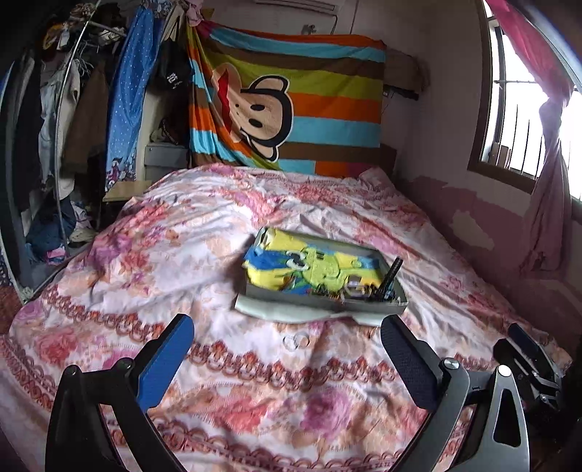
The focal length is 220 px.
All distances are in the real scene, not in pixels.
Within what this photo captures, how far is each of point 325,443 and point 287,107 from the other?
5.768ft

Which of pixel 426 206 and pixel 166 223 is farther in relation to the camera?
pixel 426 206

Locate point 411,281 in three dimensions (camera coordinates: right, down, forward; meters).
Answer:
(0.377, 0.087, 0.603)

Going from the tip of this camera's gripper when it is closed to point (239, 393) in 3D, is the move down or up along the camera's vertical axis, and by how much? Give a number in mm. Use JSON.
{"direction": "down", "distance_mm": 155}

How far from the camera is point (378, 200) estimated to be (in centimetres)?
137.0

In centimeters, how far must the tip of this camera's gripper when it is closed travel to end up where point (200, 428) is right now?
19.2

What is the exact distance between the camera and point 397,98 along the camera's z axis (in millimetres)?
1473

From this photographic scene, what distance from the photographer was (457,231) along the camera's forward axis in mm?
1025

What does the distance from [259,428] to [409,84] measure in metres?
2.27

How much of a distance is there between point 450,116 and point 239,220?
1610 millimetres

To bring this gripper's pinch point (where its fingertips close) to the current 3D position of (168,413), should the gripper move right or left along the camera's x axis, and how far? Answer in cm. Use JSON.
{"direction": "left", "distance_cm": 14.0}

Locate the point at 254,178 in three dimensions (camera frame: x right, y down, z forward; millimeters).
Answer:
(-199, -443, 1261)

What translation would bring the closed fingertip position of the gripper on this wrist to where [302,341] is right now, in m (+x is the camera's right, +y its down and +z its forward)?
(0.027, 0.125, 0.252)

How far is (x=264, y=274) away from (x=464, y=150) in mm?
1409

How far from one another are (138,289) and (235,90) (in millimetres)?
1516

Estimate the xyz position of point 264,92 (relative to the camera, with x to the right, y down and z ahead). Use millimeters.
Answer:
(-161, -1131, 1277)

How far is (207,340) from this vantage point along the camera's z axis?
0.30 meters

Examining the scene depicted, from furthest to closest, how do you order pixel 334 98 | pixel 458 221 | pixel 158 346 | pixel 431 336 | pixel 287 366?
pixel 334 98
pixel 458 221
pixel 431 336
pixel 287 366
pixel 158 346

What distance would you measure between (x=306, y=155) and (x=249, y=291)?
145.6 centimetres

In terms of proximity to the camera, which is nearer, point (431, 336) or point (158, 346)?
point (158, 346)

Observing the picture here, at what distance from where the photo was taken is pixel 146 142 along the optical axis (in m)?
1.13

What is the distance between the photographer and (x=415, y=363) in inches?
2.78

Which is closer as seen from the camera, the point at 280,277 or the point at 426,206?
the point at 280,277

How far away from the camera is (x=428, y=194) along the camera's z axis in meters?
1.33

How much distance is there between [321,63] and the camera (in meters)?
1.22

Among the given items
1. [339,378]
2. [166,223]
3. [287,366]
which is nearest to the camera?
[339,378]

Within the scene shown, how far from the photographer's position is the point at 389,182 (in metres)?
1.50
